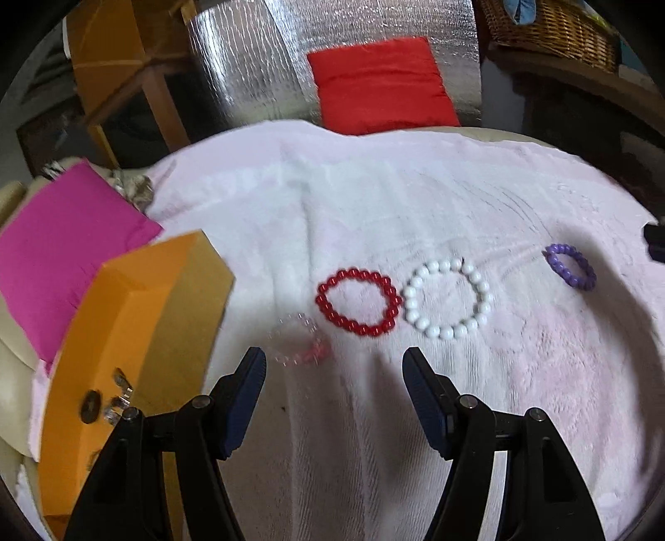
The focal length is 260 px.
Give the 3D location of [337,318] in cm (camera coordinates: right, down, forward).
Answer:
(0.4, 2.4, 18.6)

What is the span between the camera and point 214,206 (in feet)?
1.376

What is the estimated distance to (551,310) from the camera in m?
0.141

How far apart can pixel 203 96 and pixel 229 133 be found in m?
0.445

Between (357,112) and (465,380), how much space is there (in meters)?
0.698

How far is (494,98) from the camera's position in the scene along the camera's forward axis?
2.083 feet

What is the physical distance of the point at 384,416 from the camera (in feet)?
0.444

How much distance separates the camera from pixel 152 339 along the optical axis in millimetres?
130

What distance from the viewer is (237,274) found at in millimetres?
250

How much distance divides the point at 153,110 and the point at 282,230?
78.8 centimetres

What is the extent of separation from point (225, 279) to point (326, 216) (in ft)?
0.425

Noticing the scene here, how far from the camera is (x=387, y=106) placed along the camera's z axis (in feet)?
1.865

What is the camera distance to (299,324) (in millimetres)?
193

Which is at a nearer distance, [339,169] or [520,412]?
[520,412]

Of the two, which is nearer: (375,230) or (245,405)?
(245,405)

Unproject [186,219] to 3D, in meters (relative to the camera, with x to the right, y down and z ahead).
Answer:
(-0.275, -0.126, 0.415)

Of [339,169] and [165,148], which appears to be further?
[165,148]

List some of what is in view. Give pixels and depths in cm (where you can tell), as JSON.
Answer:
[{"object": "silver foil panel", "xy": [249, 62]}, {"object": "magenta cushion", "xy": [62, 249]}, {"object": "red cushion", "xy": [382, 83], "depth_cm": 55.9}, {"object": "open orange box", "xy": [137, 316], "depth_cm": 24.1}, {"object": "wicker basket", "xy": [548, 29]}, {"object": "pale pink cloth", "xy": [374, 199], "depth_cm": 28.2}]
